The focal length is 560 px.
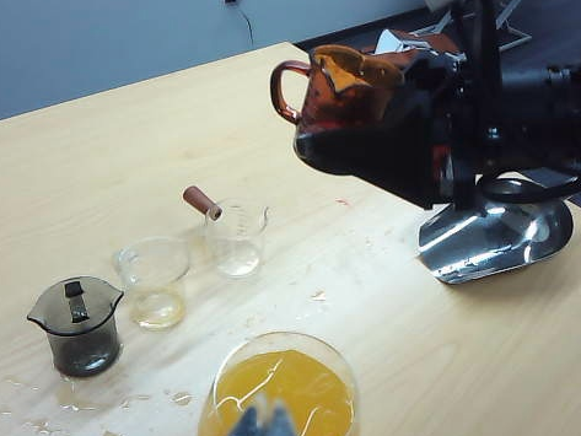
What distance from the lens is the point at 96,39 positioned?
199.4cm

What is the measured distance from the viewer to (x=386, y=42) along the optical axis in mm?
2868

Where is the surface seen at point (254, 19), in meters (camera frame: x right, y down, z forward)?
(-0.159, -0.895, 2.503)

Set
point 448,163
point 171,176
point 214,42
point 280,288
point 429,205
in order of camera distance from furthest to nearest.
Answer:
point 214,42 > point 171,176 > point 280,288 > point 429,205 > point 448,163

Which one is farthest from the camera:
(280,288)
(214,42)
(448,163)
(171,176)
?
(214,42)

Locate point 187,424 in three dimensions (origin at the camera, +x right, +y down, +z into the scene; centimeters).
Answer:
(-8.0, 16.0, 44.3)

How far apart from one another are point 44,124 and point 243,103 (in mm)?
266

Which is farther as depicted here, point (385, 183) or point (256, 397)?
point (385, 183)

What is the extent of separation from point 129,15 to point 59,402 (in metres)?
1.858

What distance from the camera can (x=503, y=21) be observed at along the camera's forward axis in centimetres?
308.1

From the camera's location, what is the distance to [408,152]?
0.971ft

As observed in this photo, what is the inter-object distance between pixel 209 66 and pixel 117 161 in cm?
28.5

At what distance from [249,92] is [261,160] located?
17.5cm

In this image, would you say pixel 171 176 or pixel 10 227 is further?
pixel 171 176

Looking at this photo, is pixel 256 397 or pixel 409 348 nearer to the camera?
pixel 256 397

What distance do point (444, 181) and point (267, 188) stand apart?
41.3 centimetres

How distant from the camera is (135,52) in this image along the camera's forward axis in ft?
7.015

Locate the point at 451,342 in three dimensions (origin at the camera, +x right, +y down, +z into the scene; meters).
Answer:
(0.152, 0.117, 0.524)

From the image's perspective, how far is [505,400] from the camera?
48.0 cm

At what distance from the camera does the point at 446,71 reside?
0.310 m

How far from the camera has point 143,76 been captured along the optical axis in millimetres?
2225

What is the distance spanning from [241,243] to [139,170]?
17.4 centimetres

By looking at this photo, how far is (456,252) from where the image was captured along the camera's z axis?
600 mm
